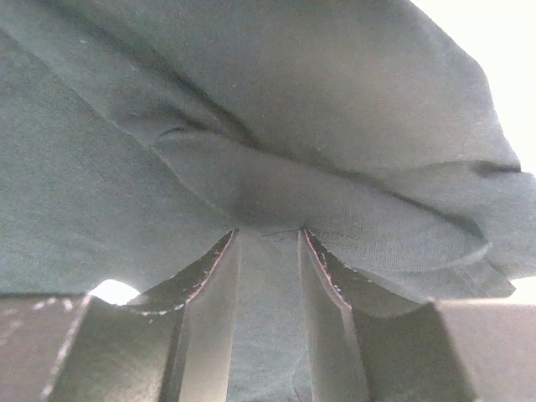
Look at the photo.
**Along the approach axis only, how far from the fingertips to the black t-shirt at (251, 109), in cm?**
It's 2.6cm.

**How far to the left or right of where the gripper is pointing is the black t-shirt at (251, 109), in cm?**
My estimate is 0.5cm to the left.

